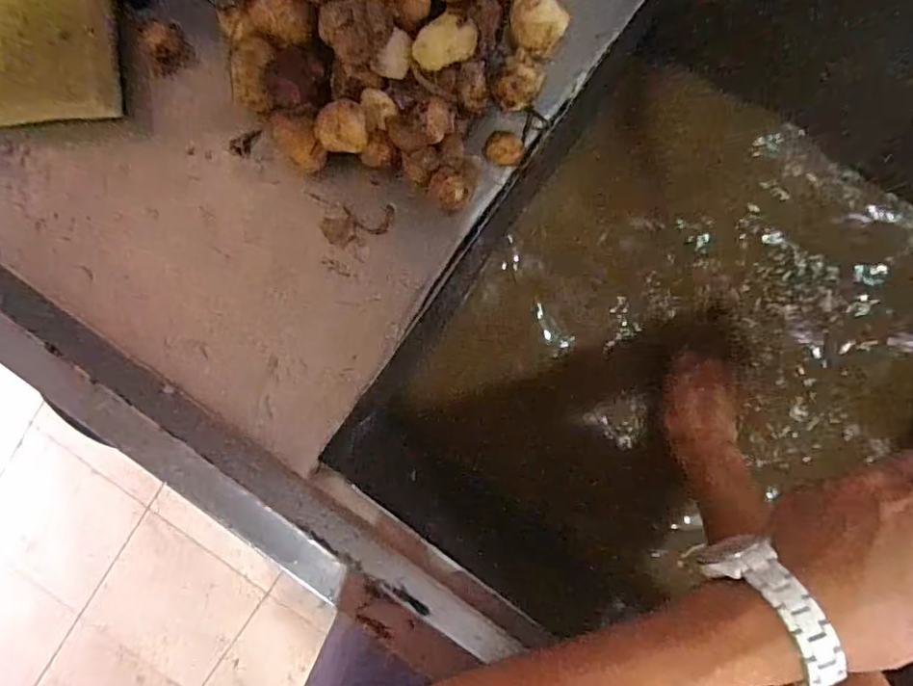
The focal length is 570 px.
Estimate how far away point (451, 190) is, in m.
0.277
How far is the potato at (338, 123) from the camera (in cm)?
26.3
